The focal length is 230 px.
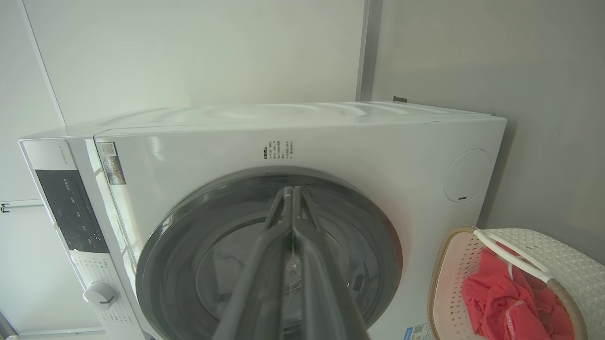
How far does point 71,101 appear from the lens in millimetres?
773

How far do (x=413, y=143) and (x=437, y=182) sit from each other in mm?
102

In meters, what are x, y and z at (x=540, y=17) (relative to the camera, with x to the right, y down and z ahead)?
(0.412, -0.297, 0.369)

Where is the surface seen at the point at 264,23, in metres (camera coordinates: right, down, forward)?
(-0.134, -0.573, 0.791)

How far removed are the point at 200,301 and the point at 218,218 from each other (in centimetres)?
20.1

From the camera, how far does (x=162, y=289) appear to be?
412mm

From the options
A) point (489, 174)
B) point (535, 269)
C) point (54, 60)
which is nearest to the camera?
point (535, 269)

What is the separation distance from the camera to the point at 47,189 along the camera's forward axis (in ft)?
1.293

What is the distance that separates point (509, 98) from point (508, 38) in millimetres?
117

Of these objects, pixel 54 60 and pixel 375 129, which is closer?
pixel 375 129

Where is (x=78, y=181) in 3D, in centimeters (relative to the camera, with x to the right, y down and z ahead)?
(-38.5, -1.2, 38.2)

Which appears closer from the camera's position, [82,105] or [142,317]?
[142,317]

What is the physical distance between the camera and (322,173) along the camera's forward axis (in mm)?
404

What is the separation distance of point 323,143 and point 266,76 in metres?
0.603

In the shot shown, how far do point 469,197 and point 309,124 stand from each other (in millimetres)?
376

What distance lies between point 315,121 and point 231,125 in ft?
0.463

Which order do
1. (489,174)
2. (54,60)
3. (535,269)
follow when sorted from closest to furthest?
(535,269) → (489,174) → (54,60)

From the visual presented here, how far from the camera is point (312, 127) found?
14.98 inches

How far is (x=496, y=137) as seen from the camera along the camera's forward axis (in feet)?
1.446

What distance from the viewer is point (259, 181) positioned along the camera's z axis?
374 millimetres

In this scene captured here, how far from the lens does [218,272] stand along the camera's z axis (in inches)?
18.31

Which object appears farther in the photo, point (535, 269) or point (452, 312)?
point (452, 312)

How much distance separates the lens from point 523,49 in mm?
406
